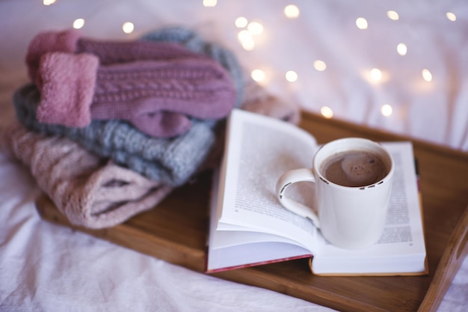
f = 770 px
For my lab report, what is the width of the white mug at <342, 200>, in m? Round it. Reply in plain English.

A gripper closing on the white mug at <342, 200> needs an opening of about 0.12 m.

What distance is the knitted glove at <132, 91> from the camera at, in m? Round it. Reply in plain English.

In camera coordinates, the knitted glove at <132, 91> has a depth of 0.92 m.

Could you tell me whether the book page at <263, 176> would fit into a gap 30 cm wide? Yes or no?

yes

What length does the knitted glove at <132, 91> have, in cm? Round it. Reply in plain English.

From one end to the other, the knitted glove at <132, 91> is roughly 23 cm.

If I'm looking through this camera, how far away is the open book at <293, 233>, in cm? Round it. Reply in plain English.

The open book at <293, 233> lies at roughly 83 cm from the camera.

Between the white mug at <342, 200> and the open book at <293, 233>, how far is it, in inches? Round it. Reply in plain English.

Going straight from the open book at <293, 233> to the white mug at <342, 200> covers 3 in.

